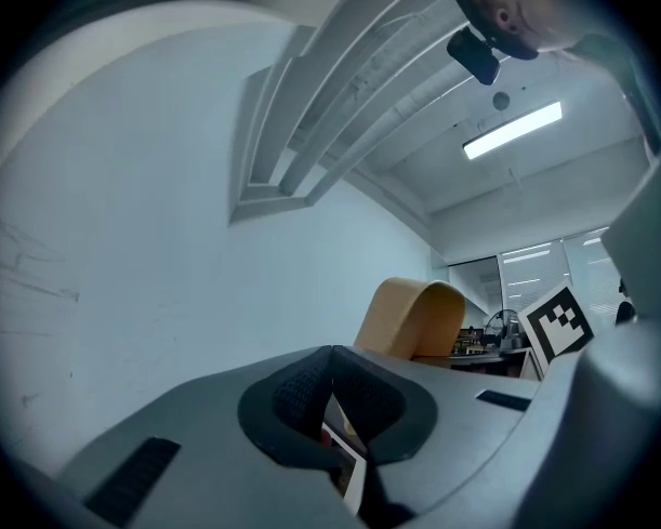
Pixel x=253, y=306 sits 101 centimeters from the camera.
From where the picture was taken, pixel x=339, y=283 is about 142 centimeters away.
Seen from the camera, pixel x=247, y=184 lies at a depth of 108 centimeters.
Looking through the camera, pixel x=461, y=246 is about 275 centimeters away.
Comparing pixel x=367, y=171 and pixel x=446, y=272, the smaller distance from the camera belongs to pixel x=367, y=171.
